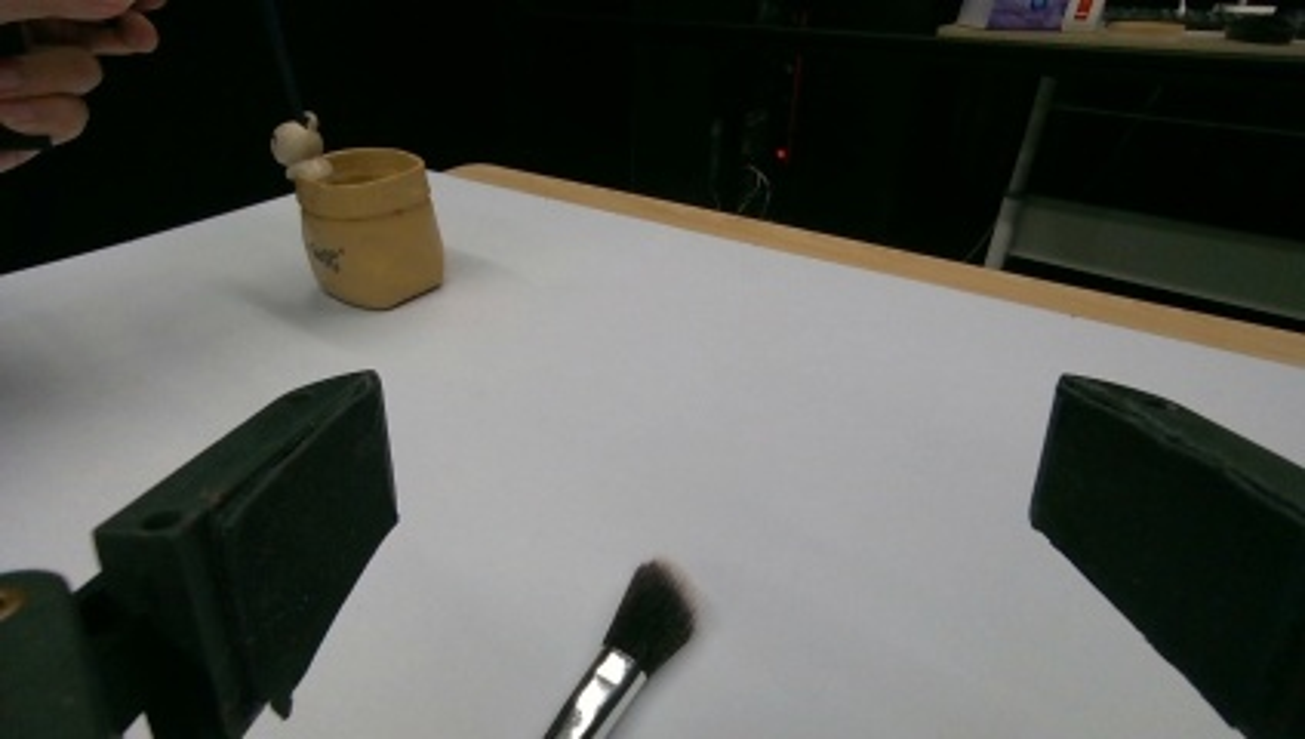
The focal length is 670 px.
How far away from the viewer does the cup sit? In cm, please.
37.7

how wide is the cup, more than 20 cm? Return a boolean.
false

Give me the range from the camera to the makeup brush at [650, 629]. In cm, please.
19.4

